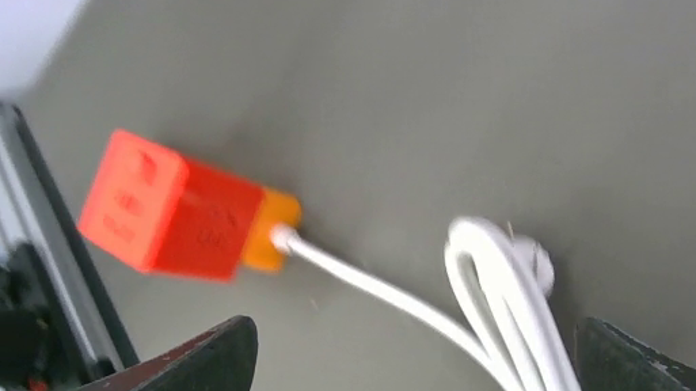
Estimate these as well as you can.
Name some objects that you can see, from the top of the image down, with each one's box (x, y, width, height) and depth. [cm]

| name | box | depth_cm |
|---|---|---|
| orange box | [79, 130, 186, 151] | 25.9 |
| white plastic object | [511, 235, 44, 61] | 24.2 |

